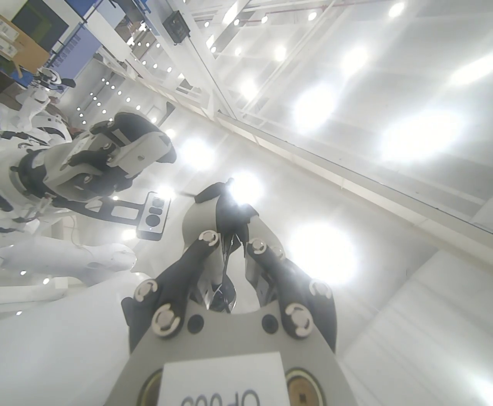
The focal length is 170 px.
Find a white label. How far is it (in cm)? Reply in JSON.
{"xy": [252, 380], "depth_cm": 5.0}
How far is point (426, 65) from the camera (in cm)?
319.1
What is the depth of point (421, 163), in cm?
318.4
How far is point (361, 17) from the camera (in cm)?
385.2
